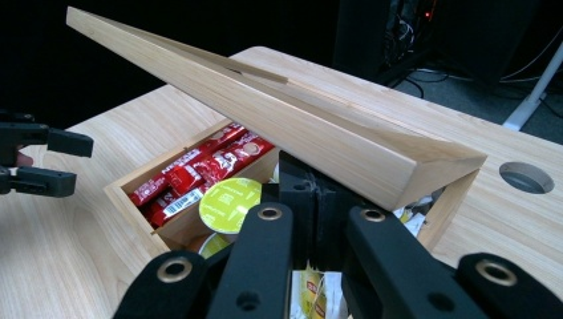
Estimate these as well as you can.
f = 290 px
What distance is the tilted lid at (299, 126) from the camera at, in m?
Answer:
0.09
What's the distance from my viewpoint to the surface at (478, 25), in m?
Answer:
1.42
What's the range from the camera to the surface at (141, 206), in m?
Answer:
0.25
